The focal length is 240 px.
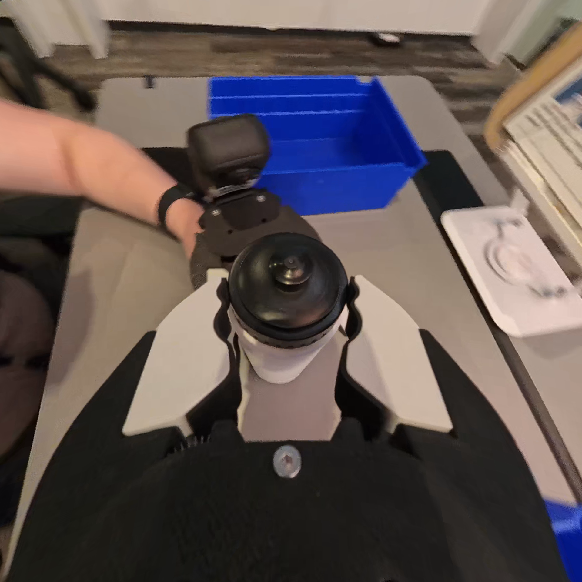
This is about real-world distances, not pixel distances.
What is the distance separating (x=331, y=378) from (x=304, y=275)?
232 millimetres

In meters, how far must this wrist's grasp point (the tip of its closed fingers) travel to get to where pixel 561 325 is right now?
0.464

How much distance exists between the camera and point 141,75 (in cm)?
175.1

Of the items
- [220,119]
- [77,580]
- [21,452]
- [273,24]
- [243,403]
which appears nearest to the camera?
[77,580]

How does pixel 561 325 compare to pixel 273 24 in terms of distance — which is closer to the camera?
pixel 561 325

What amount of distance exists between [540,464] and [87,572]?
1.459ft

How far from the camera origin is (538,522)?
4.5 centimetres

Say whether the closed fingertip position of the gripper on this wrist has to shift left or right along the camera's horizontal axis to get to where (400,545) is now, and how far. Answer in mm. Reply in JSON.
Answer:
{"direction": "right", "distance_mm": 19}

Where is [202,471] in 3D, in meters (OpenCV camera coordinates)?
(-0.018, 0.036, 0.049)

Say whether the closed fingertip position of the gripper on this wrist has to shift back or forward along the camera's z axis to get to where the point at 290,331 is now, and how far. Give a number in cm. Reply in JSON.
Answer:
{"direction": "back", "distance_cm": 2.7}

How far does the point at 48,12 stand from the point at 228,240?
2.866m

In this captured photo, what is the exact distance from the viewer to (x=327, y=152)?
47.8 centimetres

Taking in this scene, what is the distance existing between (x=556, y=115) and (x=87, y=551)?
47.2cm

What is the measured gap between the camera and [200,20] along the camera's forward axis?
198.5 cm

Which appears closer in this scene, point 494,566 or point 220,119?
point 494,566

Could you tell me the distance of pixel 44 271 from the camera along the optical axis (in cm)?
48.5

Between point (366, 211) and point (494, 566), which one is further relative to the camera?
point (366, 211)

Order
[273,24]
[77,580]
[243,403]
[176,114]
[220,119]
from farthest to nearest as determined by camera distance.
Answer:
[273,24]
[176,114]
[243,403]
[220,119]
[77,580]

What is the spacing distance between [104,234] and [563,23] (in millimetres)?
4485

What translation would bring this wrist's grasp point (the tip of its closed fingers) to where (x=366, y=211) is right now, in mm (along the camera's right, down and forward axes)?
(134, -134, 284)

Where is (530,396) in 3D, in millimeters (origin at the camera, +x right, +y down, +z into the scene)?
(316, 139, 322)

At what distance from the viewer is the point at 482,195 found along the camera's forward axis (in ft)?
1.544

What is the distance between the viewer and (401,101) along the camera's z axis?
0.578m

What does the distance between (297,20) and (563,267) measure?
2843mm

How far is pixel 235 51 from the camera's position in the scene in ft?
6.556

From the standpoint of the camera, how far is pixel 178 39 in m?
1.991

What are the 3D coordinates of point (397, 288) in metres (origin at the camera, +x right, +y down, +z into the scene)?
(0.162, -0.004, 0.372)
